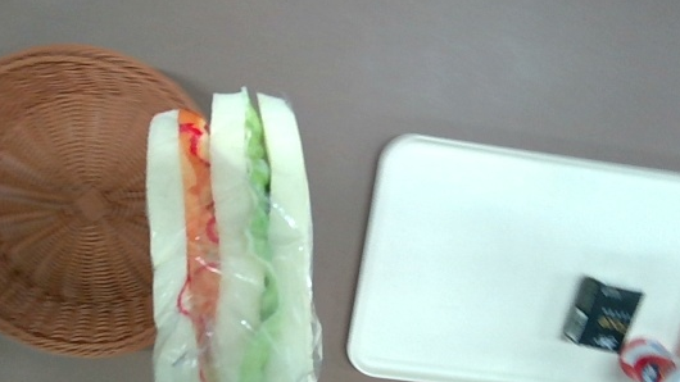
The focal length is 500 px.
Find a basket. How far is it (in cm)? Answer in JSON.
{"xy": [31, 177], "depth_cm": 49.3}
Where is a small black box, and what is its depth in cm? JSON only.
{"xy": [598, 322], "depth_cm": 51.6}
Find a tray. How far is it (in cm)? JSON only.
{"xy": [484, 237], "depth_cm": 52.9}
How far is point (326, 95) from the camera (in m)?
0.499
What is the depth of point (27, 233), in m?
0.502
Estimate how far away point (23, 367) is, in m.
0.544
